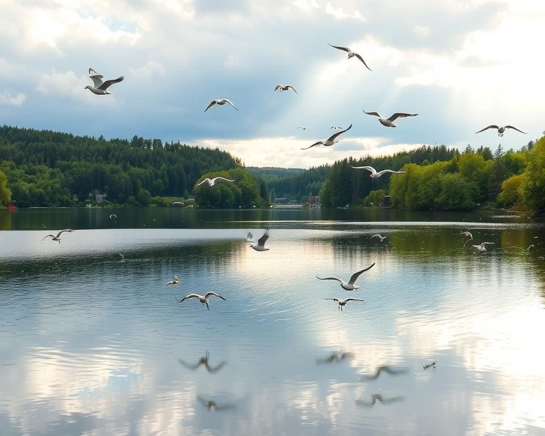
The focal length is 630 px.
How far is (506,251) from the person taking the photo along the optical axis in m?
60.2

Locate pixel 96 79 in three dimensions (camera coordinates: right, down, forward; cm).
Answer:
(-791, -620, 2823)

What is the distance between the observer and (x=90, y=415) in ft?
61.7

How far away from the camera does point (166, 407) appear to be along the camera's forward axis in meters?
19.5

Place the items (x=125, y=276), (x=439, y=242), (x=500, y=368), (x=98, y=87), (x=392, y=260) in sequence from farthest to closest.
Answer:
(x=439, y=242) → (x=392, y=260) → (x=125, y=276) → (x=98, y=87) → (x=500, y=368)

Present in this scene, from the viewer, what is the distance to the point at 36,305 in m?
34.7

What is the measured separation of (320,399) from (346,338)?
24.5ft

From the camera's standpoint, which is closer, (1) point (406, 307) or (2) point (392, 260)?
(1) point (406, 307)

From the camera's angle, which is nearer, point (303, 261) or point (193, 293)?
point (193, 293)

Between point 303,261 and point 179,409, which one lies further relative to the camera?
point 303,261

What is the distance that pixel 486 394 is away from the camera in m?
20.4

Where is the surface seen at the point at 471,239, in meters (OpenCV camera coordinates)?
(23.66, 2.53, 74.81)

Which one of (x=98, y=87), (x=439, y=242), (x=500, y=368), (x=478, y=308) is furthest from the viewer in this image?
(x=439, y=242)

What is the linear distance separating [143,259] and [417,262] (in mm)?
24656

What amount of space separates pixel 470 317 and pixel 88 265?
3327 centimetres

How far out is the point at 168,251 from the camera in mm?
65312

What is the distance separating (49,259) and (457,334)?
135 feet

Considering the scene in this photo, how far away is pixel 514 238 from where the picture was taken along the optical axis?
7394cm

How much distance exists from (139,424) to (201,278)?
2670 cm

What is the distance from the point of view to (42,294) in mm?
38219

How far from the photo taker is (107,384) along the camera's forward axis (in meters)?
21.2

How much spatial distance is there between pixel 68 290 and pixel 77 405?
21804 millimetres

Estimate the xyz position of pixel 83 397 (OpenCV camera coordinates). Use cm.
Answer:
(-605, 572, 2009)
